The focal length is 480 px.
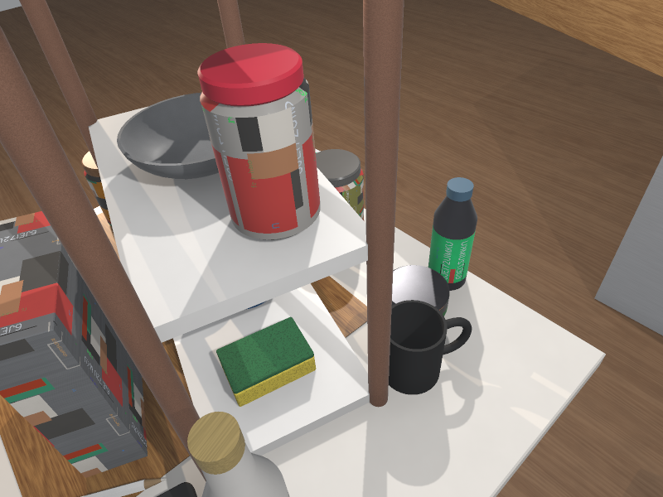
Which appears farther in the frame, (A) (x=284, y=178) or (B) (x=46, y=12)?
(B) (x=46, y=12)

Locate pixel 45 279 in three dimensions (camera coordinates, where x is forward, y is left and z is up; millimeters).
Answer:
(395, 234, -25)

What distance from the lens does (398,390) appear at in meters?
0.542

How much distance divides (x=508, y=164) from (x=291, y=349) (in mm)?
1695

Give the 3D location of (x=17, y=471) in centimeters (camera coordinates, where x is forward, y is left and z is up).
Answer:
(50.2, 32.7, -23.3)

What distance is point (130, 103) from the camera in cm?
259.5

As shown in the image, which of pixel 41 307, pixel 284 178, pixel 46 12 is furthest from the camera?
pixel 46 12

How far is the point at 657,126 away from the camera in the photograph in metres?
2.113

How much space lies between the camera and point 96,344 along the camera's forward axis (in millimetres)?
444

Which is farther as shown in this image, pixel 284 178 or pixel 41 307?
pixel 41 307

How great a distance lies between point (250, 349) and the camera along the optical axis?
53.5 centimetres

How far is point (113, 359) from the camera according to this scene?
0.485m

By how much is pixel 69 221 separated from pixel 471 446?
432 millimetres

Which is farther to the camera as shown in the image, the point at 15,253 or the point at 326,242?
the point at 15,253

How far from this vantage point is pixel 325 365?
0.553 m

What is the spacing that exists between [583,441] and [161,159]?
1145 millimetres

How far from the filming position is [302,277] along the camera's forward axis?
36.1 cm

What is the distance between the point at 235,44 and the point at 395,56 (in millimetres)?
350

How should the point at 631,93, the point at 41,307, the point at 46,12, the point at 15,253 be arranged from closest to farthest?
the point at 41,307
the point at 15,253
the point at 46,12
the point at 631,93

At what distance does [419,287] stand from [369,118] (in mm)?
350

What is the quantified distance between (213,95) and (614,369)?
133.1cm

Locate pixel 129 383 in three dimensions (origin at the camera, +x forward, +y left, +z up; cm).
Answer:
(51.6, 21.6, -14.4)

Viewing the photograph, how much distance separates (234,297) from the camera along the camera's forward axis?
0.342 m
